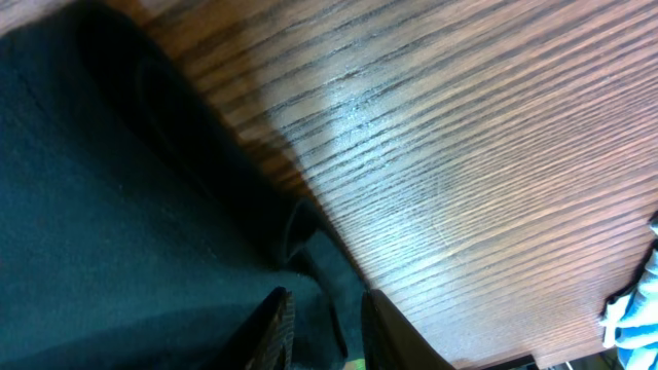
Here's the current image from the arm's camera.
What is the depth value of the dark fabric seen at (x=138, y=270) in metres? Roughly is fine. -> About 0.12 metres
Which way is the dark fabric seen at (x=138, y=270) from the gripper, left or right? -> Left
